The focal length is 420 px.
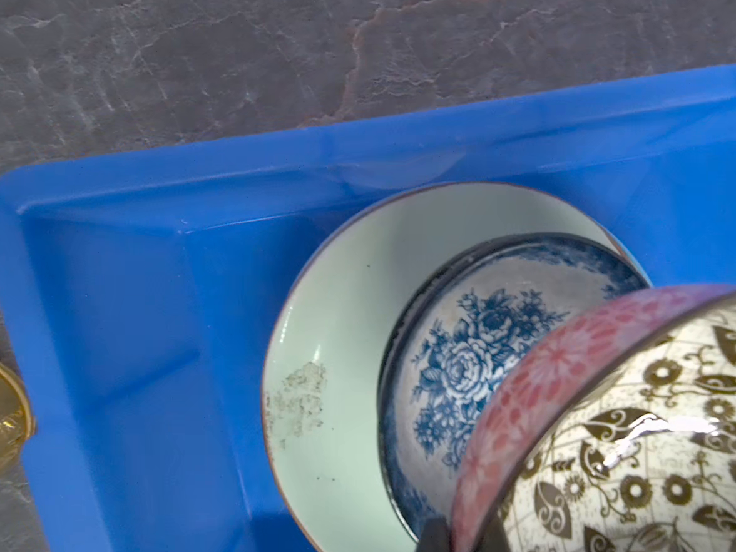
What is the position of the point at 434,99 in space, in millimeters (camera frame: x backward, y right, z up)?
(-239, 39, 92)

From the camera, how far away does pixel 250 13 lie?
244 mm

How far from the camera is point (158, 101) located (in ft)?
0.82

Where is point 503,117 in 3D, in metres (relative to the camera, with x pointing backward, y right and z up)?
(-0.142, 0.047, 0.050)

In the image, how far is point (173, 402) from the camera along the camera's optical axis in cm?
21.0

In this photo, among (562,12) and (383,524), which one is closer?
(383,524)

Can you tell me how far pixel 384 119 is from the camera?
145mm

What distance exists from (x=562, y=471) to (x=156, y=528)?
0.16m

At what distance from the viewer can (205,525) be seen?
0.21 m

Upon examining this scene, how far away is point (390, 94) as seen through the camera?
241mm

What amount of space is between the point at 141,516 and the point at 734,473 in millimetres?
210

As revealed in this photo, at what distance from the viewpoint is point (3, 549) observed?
27.3 centimetres

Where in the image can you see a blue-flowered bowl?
[463, 357]

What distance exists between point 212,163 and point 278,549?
8.25 inches

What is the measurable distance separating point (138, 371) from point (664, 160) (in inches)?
11.24

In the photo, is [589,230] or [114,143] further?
[114,143]

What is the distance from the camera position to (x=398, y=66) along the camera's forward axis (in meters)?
0.24

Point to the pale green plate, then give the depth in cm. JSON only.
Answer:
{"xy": [325, 338], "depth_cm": 21.0}

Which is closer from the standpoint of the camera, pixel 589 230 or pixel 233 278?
pixel 589 230
